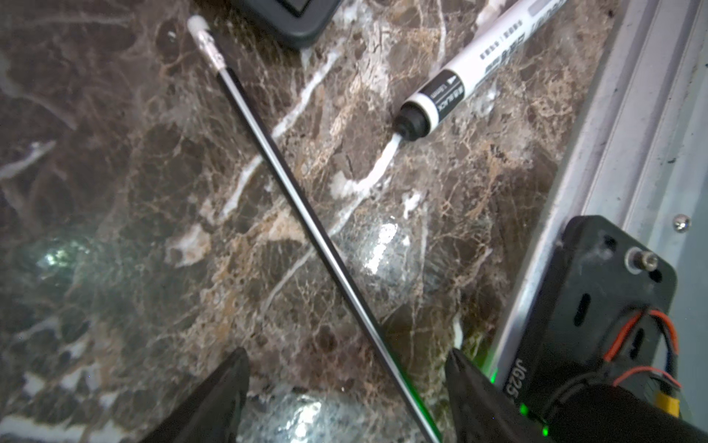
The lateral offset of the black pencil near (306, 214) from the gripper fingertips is 0.016m to the left.
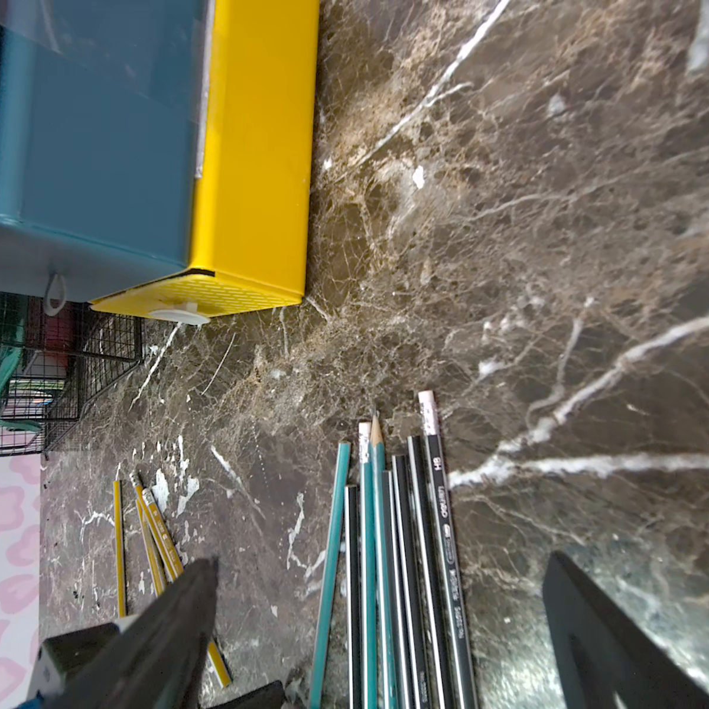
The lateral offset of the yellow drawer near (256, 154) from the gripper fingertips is 0.066m to the left.
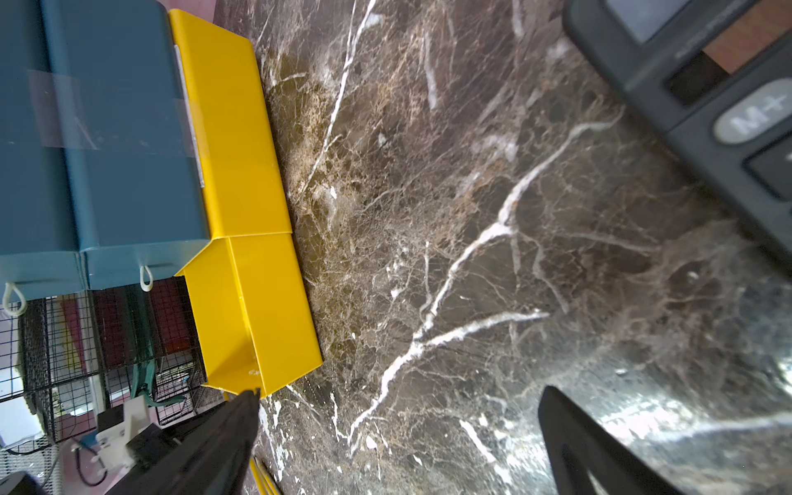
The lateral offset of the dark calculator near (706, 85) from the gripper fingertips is 0.093m to the right.
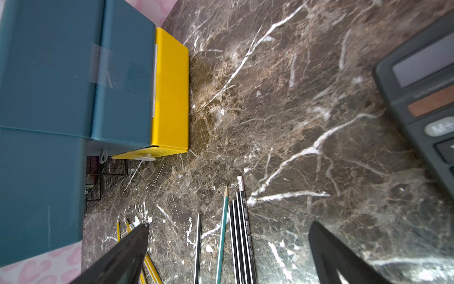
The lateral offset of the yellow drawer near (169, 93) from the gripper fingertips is 0.101m to the left.
